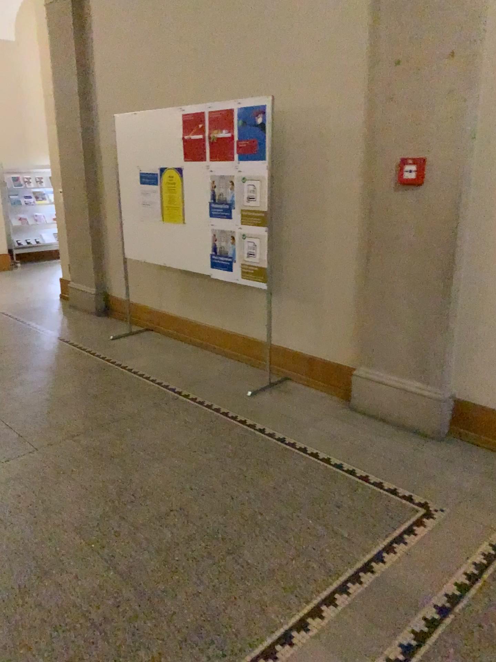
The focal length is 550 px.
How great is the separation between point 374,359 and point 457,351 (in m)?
0.49

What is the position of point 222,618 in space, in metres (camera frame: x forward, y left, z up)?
(1.92, 0.09, -1.03)

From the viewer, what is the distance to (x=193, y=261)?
422 cm

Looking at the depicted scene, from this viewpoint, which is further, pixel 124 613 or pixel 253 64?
pixel 253 64

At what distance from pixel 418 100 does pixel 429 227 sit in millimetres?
662

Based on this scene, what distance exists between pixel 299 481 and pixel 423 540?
0.67m

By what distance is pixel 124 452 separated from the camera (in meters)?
3.01

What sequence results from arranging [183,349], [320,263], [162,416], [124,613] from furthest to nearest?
[183,349]
[320,263]
[162,416]
[124,613]

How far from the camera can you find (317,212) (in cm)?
367

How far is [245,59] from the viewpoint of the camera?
3.84 meters

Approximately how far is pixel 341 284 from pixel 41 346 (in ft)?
8.91

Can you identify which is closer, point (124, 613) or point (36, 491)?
point (124, 613)

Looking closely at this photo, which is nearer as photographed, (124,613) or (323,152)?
(124,613)

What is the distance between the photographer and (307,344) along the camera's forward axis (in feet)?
12.9

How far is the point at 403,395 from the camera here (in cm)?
325

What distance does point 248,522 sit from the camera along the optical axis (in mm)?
2426

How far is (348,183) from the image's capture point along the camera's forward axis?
340cm

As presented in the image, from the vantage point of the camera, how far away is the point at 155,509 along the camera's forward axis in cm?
251

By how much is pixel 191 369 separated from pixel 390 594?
2502 mm

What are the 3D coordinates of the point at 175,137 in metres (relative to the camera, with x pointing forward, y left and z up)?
(4.16, 0.54, 1.42)

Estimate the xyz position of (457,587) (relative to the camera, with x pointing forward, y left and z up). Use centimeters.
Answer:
(205, -79, -98)

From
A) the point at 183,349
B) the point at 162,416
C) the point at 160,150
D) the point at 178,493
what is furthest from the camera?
the point at 183,349

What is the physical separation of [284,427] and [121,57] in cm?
368
